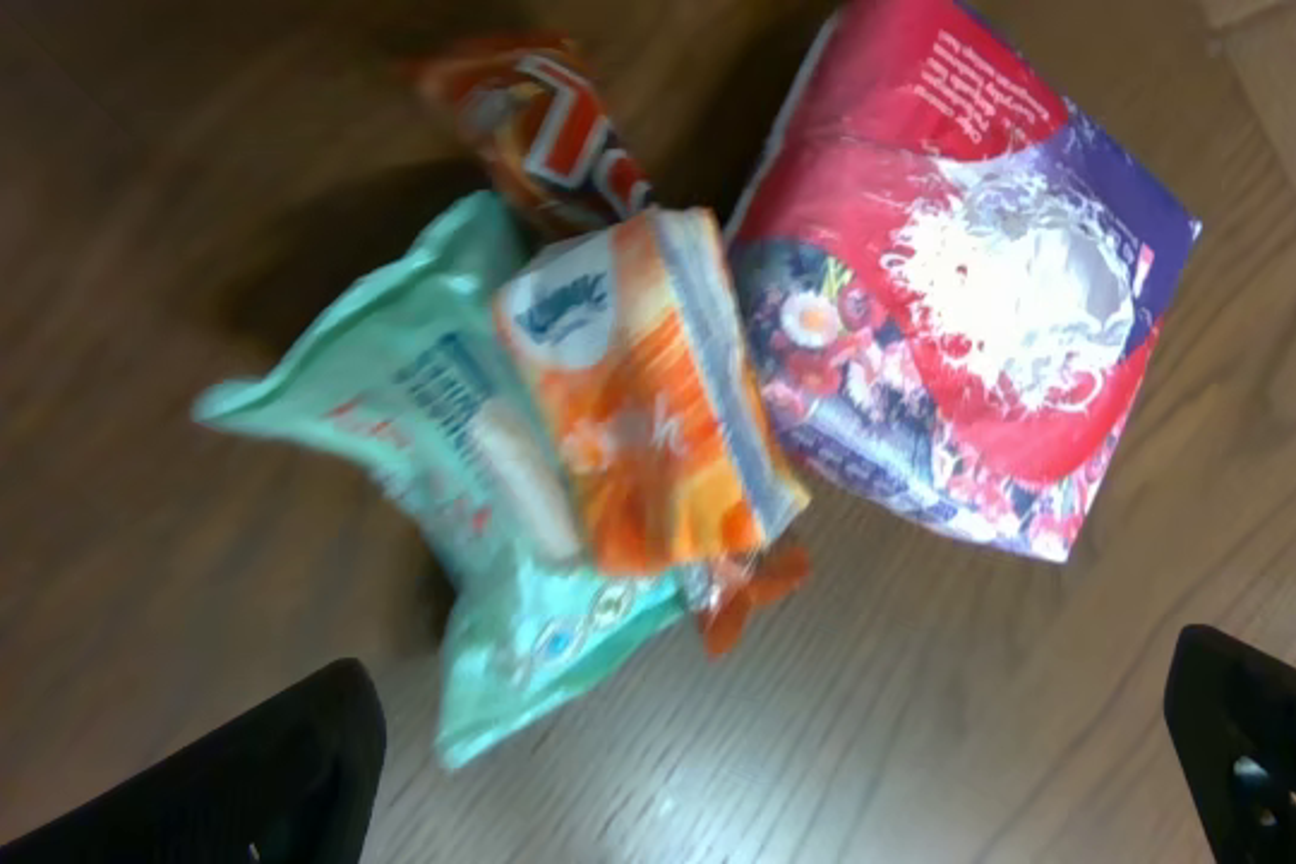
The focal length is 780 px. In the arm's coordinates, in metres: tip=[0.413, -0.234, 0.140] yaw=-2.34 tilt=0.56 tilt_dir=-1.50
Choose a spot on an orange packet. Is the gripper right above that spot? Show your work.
Orange packet: at (613, 313)
Spot straight below the gripper: (601, 570)
Offset right in the image ≈ -0.002 m
Offset up in the image ≈ 0.058 m
Image right, in the arm's axes = (cos(yaw), sin(yaw)) = (cos(-2.34), sin(-2.34)) = (-0.696, -0.718)
Image up, in the arm's axes = (-sin(yaw), cos(yaw)) = (0.718, -0.696)
Move = offset right × image right + offset up × image up = -0.002 × (-0.696, -0.718) + 0.058 × (0.718, -0.696) = (0.043, -0.039) m
New position = tip + move = (0.413, -0.234) + (0.043, -0.039) = (0.456, -0.273) m
Length of the move = √(0.043² + (-0.039)²) = 0.058 m
Lined up (within 0.02 m)? 0.058 ≥ 0.02, so no
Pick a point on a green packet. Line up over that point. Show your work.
Green packet: at (394, 387)
Spot straight below the gripper: (601, 570)
Offset right in the image ≈ -0.044 m
Offset up in the image ≈ 0.042 m
Image right, in the arm's axes = (cos(yaw), sin(yaw)) = (cos(-2.34), sin(-2.34)) = (-0.696, -0.718)
Image up, in the arm's axes = (-sin(yaw), cos(yaw)) = (0.718, -0.696)
Move = offset right × image right + offset up × image up = -0.044 × (-0.696, -0.718) + 0.042 × (0.718, -0.696) = (0.061, 0.002) m
New position = tip + move = (0.413, -0.234) + (0.061, 0.002) = (0.474, -0.232) m
Length of the move = √(0.061² + 0.002²) = 0.061 m
Already lined up (within 0.02 m)? 0.061 ≥ 0.02, so no
